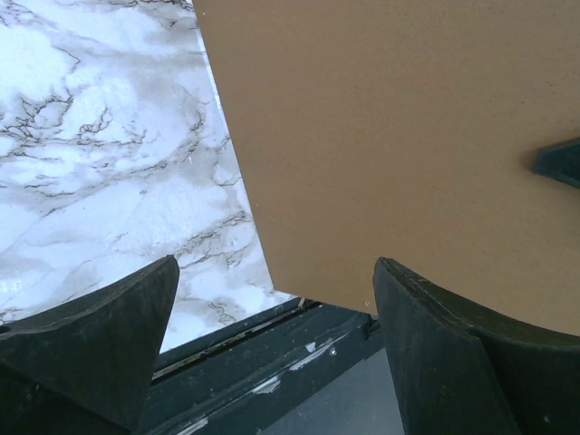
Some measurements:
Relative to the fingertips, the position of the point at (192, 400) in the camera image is lower.
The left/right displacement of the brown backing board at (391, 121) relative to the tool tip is 2.9 inches to the right.
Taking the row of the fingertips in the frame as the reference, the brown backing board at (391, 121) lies above it.
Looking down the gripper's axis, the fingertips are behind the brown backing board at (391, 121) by 4.9 inches.
